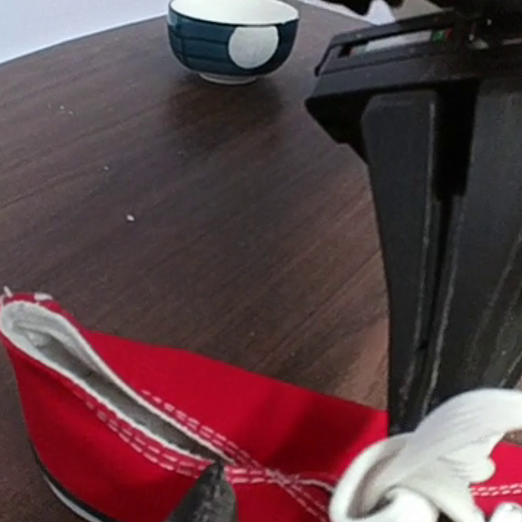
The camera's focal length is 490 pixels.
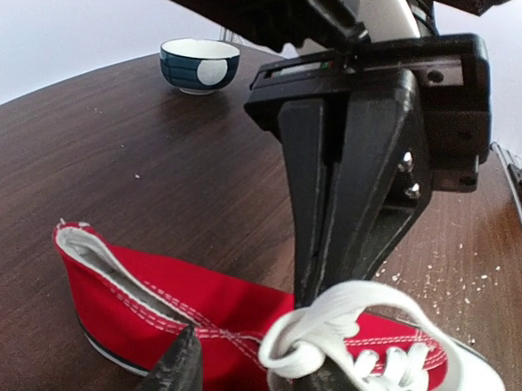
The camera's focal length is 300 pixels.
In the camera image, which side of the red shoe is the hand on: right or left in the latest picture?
Right.
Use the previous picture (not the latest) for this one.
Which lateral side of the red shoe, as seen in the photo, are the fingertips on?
Right.
